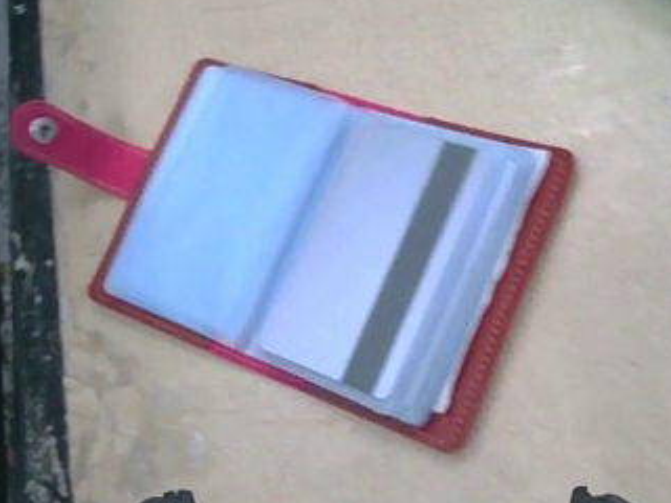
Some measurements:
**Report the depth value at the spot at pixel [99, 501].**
roughly 33 centimetres

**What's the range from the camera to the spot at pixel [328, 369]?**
roughly 29 centimetres

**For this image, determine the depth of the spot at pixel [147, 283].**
roughly 34 centimetres

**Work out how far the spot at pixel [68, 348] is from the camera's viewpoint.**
roughly 36 centimetres

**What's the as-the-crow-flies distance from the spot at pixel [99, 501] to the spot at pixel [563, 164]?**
roughly 20 centimetres

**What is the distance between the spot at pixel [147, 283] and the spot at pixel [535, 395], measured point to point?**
roughly 15 centimetres

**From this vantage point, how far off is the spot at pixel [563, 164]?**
roughly 29 centimetres

